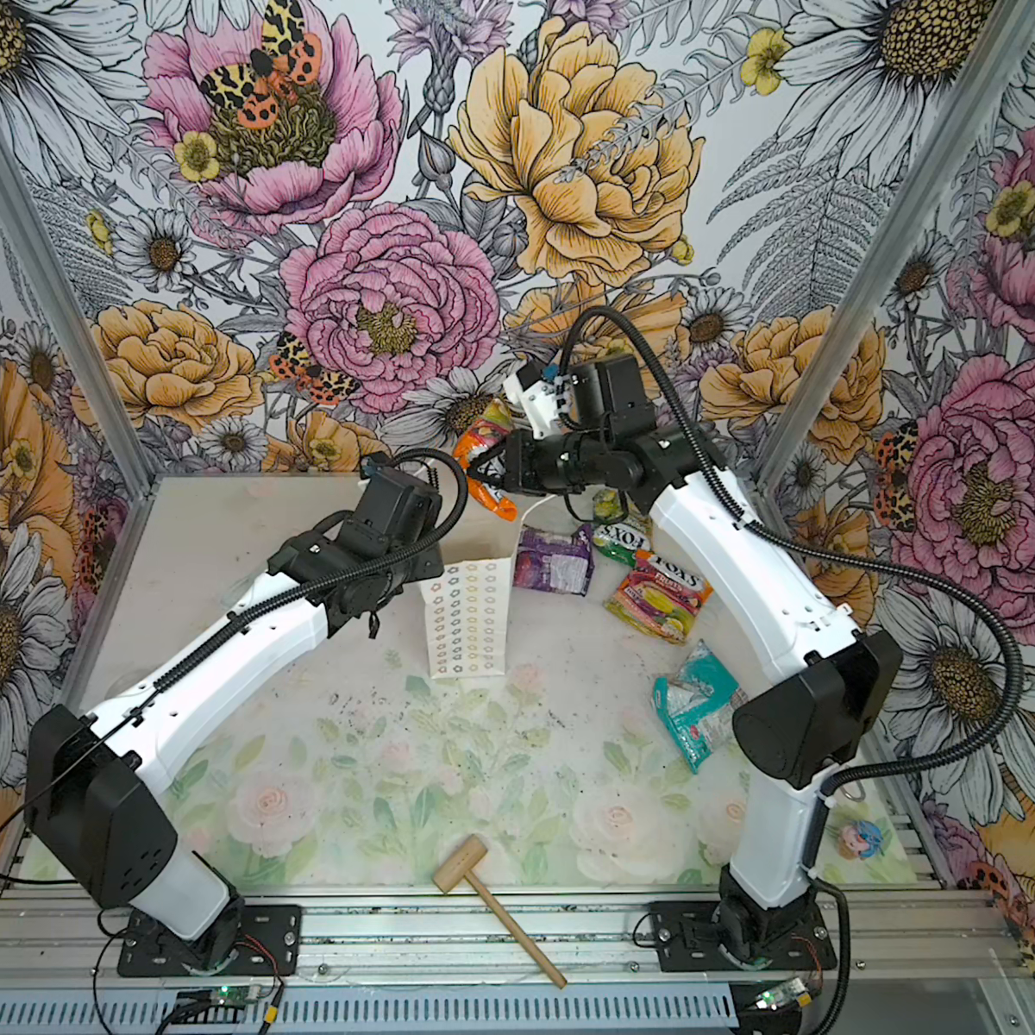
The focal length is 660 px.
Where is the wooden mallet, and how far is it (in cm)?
(462, 862), 79.3 cm
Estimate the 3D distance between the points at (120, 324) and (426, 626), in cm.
68.3
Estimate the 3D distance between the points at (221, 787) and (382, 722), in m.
0.23
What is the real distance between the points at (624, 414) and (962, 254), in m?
0.58
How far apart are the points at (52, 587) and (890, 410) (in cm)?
126.8
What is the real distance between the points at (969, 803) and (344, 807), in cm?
78.7
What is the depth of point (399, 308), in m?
1.01
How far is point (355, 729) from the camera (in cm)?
92.3
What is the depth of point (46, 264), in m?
0.92
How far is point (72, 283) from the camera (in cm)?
97.7
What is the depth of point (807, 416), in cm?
114.3
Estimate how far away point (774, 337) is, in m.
1.05
